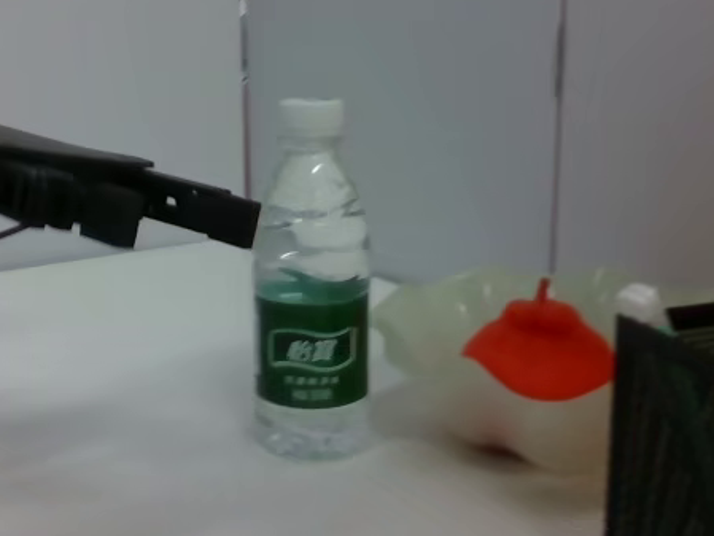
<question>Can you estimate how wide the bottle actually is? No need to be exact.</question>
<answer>Approx. 58 mm.</answer>
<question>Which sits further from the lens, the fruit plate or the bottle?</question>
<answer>The fruit plate.</answer>
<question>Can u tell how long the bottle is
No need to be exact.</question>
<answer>Approx. 178 mm.</answer>
